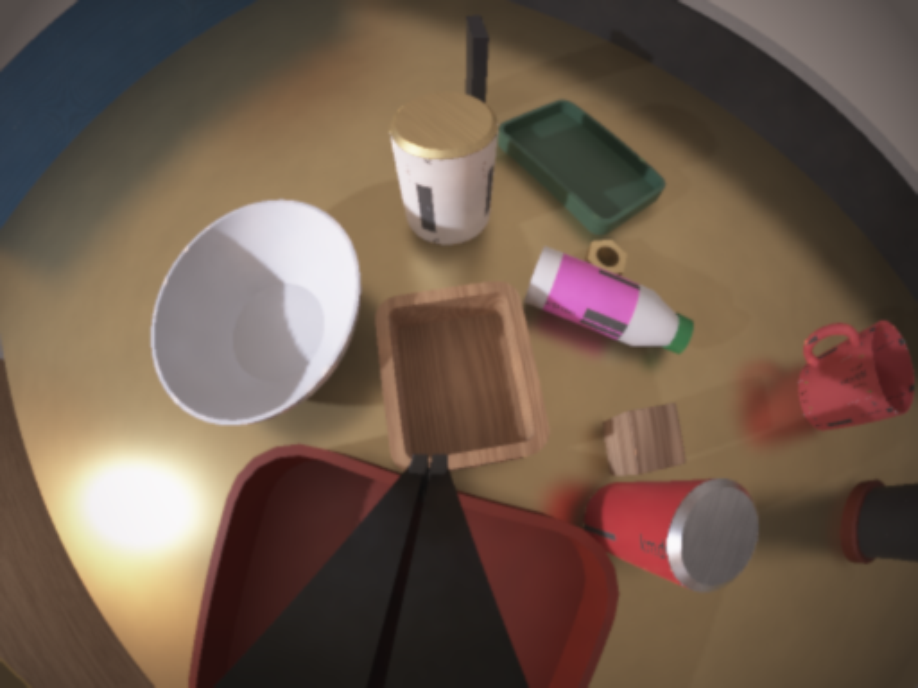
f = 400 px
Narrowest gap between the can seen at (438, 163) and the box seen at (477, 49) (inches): 3.8
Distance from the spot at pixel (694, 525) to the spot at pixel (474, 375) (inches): 7.2
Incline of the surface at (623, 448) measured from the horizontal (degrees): 90
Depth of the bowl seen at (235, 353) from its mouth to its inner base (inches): 2.4
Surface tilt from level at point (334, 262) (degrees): 54
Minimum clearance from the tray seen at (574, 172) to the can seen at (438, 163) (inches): 2.2
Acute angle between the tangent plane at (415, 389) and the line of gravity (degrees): 90
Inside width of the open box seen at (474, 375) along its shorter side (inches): 3.2
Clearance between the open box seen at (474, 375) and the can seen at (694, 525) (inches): 2.2
